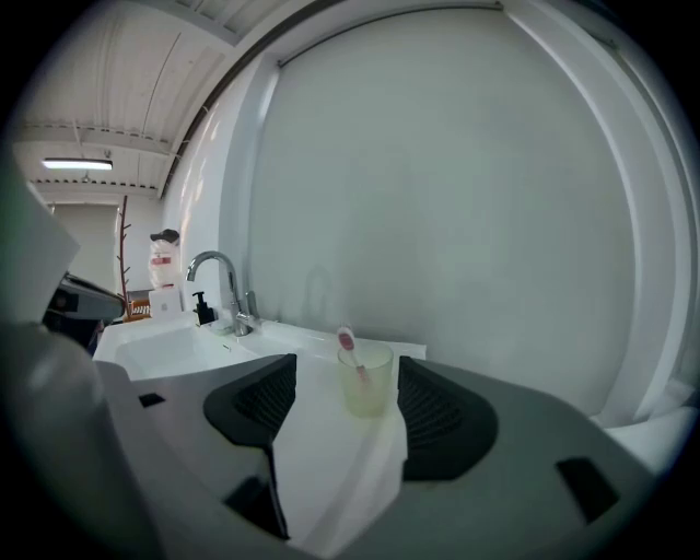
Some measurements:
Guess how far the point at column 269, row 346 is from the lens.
0.416 metres
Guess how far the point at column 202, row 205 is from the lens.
0.729 metres
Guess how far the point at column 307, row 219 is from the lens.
0.581 metres
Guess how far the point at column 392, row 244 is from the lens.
0.461 metres
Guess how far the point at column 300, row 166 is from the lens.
0.590 metres
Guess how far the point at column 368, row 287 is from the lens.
0.498 metres
